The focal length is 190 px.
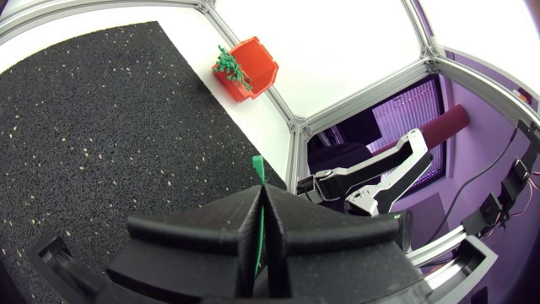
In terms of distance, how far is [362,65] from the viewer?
0.676 meters

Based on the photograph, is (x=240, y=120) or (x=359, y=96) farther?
(x=359, y=96)

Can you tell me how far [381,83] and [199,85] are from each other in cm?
70.5

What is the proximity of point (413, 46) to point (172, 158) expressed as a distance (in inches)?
37.06

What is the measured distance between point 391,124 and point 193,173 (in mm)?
2983

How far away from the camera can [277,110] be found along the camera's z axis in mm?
812

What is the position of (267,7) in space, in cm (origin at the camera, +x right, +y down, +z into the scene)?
(1.9, -51.3, 62.7)

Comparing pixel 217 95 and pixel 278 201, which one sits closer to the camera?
pixel 278 201

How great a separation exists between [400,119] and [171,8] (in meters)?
3.040

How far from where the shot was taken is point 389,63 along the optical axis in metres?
0.639

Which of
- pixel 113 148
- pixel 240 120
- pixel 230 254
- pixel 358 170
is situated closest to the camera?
pixel 230 254

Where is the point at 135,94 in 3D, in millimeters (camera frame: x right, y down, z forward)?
(-206, -71, 257)

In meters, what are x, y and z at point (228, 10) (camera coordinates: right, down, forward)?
(-0.140, -0.525, 0.656)

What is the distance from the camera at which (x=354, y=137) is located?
1918mm

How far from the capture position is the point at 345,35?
0.628 m

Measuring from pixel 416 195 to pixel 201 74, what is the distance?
4019mm

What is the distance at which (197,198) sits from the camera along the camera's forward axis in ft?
0.926

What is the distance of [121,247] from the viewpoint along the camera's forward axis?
0.485 feet

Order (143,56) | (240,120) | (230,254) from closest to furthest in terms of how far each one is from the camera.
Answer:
(230,254), (143,56), (240,120)

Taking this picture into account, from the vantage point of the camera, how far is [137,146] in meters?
0.231

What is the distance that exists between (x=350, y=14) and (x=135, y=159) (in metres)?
0.808

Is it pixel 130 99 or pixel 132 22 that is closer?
pixel 130 99

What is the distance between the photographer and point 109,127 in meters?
0.200
